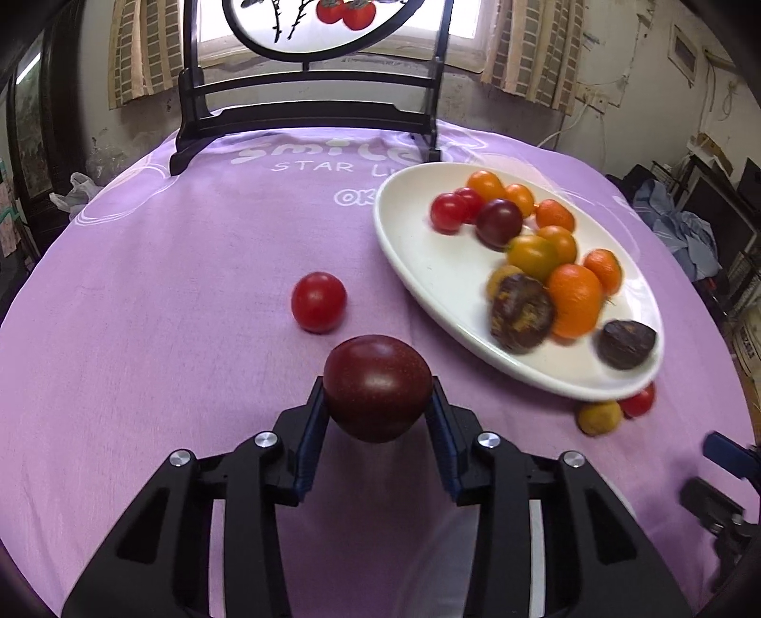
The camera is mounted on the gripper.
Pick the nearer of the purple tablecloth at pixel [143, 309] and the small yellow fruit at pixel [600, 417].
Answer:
That's the small yellow fruit.
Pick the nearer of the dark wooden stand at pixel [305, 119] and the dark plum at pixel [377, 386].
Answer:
That's the dark plum.
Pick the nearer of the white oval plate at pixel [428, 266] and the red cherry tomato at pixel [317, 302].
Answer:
That's the red cherry tomato.
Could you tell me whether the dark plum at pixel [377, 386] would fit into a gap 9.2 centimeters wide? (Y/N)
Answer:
Y
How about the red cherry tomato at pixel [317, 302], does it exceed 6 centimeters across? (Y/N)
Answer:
N
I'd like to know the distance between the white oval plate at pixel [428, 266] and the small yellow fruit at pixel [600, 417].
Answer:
My estimate is 145 millimeters.
